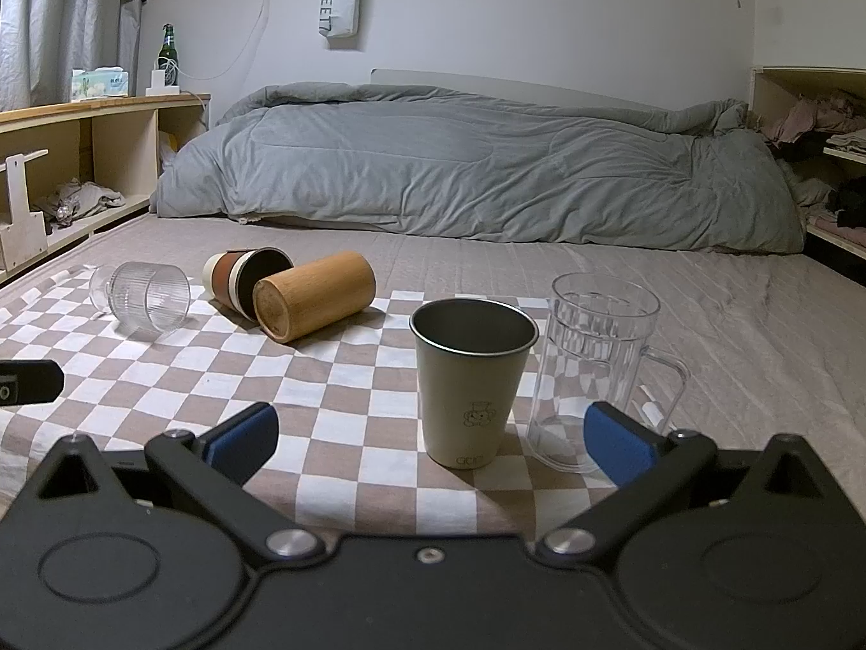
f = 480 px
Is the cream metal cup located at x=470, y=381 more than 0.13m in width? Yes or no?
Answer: No.
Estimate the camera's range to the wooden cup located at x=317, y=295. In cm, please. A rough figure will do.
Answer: 46cm.
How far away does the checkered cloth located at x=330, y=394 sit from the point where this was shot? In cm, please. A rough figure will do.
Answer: 39cm.
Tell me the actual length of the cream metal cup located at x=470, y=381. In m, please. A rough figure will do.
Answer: 0.12m.
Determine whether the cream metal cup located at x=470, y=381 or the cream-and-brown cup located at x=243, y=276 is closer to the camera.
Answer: The cream metal cup.
